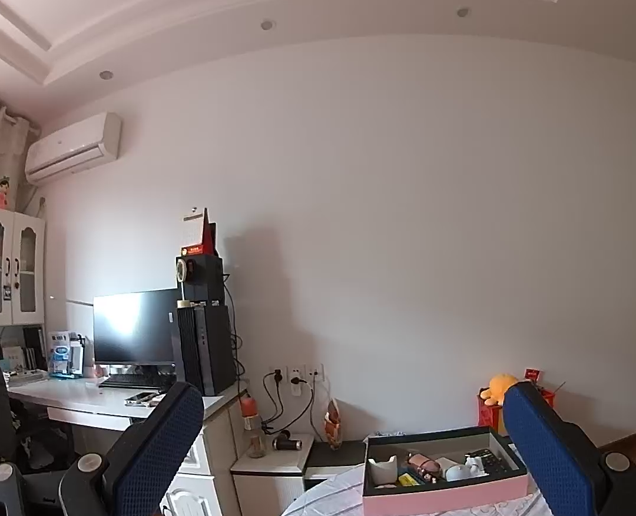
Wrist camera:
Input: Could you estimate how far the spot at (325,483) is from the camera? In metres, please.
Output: 0.613
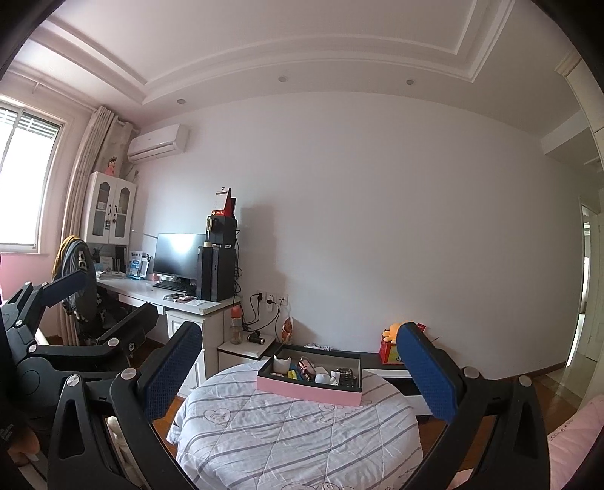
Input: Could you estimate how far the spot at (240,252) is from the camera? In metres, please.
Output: 1.796
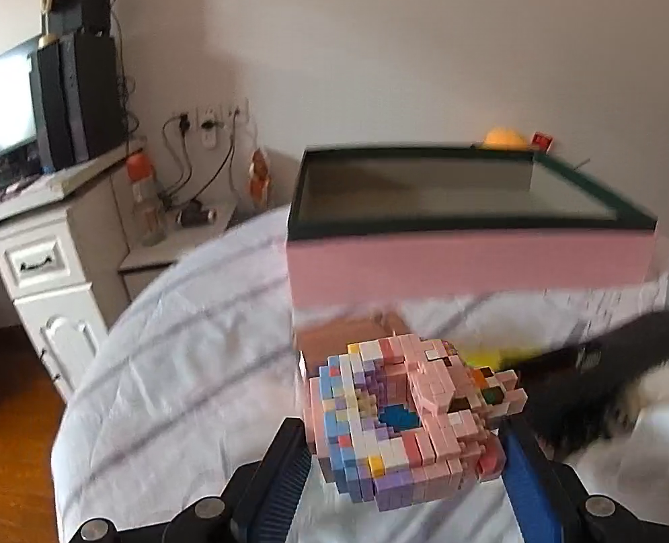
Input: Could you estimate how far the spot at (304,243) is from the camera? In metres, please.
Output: 0.256
